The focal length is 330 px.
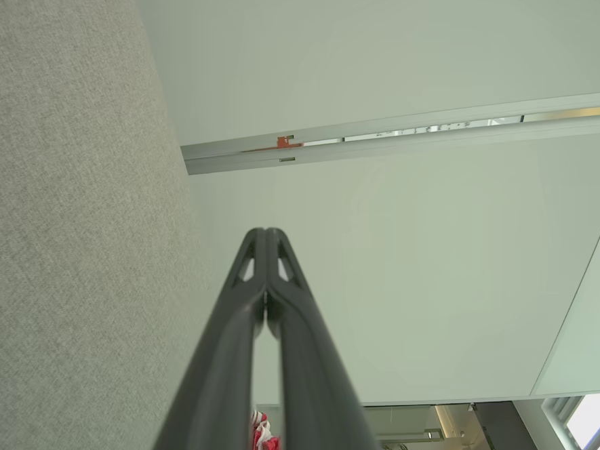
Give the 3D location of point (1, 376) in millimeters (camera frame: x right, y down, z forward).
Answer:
(-142, 73, 136)

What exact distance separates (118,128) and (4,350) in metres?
0.178

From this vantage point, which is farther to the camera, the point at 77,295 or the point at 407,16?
the point at 407,16

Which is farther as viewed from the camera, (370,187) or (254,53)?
(370,187)

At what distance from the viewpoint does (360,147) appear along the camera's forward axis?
728 millimetres

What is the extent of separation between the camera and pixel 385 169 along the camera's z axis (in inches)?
29.80

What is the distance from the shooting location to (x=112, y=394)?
0.703 feet

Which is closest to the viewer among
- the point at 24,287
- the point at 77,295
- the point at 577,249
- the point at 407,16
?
the point at 24,287

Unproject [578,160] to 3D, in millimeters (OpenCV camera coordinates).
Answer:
(600, -139, 776)

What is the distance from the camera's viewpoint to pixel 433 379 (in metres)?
1.154

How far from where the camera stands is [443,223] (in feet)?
2.748

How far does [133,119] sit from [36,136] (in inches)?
4.62

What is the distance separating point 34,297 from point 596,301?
1314 millimetres

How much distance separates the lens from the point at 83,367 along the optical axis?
18.9 centimetres

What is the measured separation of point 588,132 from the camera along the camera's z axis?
2.440 ft

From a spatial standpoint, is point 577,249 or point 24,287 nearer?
point 24,287

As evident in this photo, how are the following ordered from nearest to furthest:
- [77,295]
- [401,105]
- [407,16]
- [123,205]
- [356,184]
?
[77,295], [123,205], [407,16], [401,105], [356,184]

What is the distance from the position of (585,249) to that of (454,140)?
0.494 metres

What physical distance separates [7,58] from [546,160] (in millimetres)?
921

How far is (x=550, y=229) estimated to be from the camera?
86.7cm

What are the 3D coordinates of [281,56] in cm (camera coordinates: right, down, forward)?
(-3.5, -32.4, 62.9)

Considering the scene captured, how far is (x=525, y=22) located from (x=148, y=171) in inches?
27.55

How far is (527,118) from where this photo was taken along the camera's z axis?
2.353 ft
